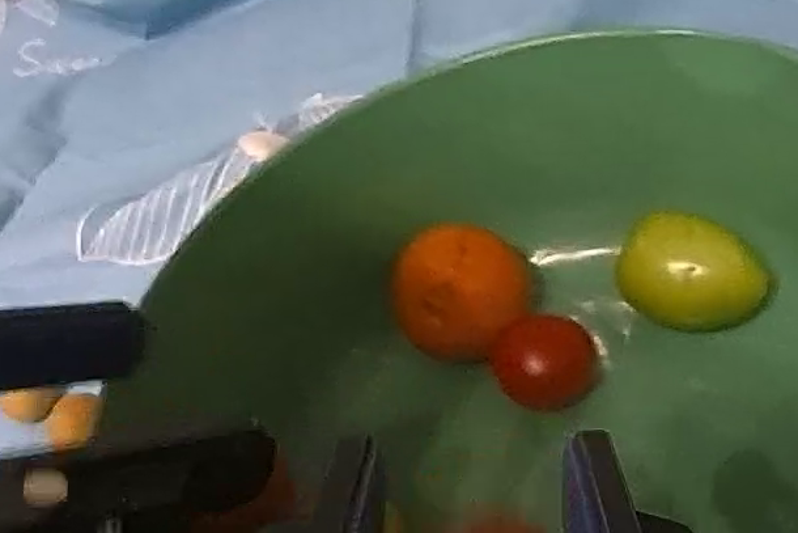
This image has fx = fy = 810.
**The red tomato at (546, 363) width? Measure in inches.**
1 in

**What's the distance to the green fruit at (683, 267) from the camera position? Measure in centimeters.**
22 cm

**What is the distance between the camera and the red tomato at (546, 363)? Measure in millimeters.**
221 mm

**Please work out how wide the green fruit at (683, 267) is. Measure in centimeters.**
4 cm

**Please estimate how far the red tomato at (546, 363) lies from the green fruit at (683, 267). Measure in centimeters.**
5 cm

